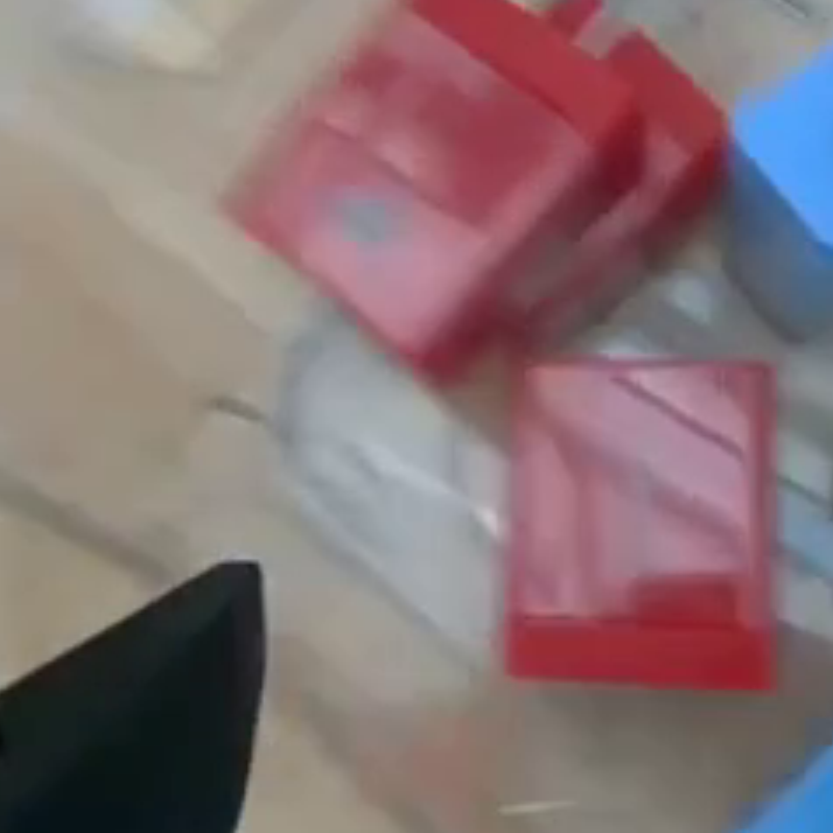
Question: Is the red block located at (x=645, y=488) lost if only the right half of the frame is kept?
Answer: no

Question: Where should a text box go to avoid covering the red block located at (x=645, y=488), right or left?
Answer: left

